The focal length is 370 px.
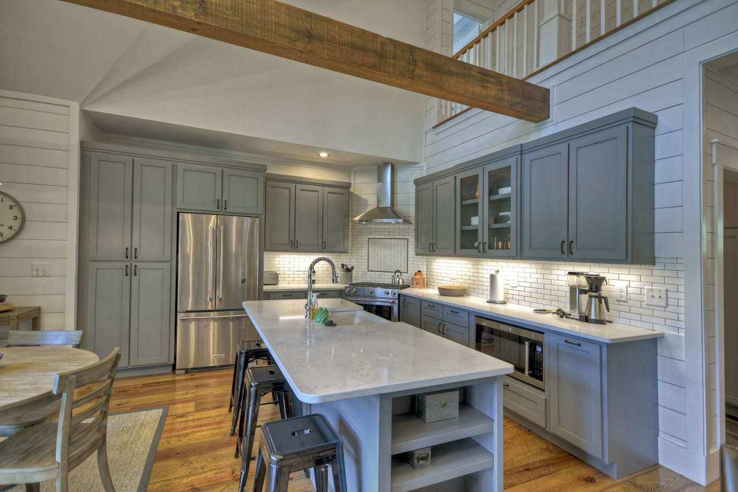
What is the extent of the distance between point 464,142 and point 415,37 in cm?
213

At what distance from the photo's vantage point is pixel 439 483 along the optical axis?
1.72m

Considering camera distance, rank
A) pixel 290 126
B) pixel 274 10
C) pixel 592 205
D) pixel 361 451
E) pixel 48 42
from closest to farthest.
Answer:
pixel 361 451
pixel 274 10
pixel 592 205
pixel 48 42
pixel 290 126

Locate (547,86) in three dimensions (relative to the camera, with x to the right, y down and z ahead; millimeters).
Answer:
(1664, -1490, 3418)

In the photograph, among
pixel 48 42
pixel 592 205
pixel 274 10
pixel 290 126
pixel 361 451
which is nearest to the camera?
pixel 361 451

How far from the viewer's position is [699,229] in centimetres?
230

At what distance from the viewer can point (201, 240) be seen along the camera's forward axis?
4188mm

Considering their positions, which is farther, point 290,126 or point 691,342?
point 290,126

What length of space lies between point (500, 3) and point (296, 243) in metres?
4.94

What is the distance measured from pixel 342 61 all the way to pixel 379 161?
296cm

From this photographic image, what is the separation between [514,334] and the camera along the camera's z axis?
301 centimetres

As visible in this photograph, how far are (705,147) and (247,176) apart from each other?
4210 mm

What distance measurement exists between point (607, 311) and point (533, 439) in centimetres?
114

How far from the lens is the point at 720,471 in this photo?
3.29 ft

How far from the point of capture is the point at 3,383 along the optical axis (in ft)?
5.46

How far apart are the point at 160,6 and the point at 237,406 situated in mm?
2510

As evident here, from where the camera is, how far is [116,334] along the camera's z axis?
12.8 ft

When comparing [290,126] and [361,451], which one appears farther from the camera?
[290,126]

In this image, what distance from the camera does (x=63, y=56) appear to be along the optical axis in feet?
10.7

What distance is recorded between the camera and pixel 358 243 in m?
5.70

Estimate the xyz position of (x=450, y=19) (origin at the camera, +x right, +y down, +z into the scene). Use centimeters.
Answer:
(117, -328, 530)

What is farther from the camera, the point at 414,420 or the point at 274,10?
the point at 274,10

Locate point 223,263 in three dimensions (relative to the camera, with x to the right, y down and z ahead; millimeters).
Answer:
(-1697, 202, 4289)
